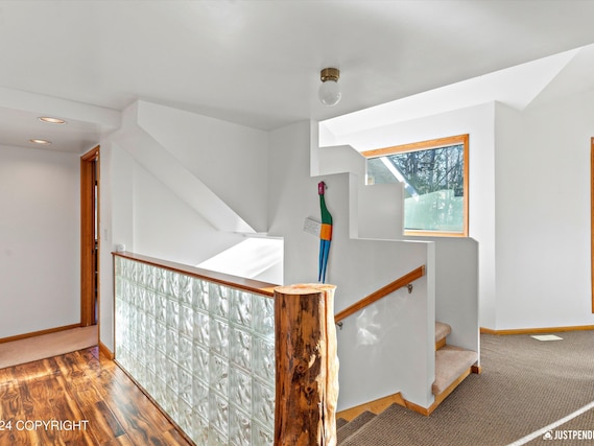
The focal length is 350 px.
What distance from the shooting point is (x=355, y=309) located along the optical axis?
2375 millimetres

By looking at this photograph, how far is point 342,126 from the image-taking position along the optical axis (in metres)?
4.74

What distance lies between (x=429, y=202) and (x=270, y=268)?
2063mm

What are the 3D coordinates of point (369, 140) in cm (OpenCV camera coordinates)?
(94, -107, 452)

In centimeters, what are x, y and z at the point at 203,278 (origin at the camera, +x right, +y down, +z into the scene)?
(-52, 31, 196)

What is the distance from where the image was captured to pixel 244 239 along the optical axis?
4.26 m

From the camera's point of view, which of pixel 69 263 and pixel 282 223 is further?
pixel 69 263

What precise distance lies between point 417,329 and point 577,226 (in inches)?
105

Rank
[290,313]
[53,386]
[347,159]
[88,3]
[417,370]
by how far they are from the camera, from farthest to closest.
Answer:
1. [347,159]
2. [53,386]
3. [417,370]
4. [88,3]
5. [290,313]

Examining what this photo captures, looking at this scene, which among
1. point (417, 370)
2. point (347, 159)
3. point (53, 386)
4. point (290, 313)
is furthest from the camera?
point (347, 159)

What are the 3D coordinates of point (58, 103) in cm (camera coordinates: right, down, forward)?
(-171, -86, 258)

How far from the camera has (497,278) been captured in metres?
3.55

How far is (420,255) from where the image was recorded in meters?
2.15

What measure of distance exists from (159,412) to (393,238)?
2232 millimetres

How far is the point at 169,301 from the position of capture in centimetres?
237

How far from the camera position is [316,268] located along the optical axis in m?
2.97

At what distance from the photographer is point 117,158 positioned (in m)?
3.22

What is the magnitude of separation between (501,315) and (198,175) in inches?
129

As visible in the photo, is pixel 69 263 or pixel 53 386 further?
pixel 69 263

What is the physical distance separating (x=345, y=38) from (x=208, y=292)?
1.50 m

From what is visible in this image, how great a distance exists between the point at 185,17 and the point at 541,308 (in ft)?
13.3

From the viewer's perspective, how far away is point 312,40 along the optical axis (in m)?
1.69

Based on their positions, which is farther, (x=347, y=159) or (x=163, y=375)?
(x=347, y=159)
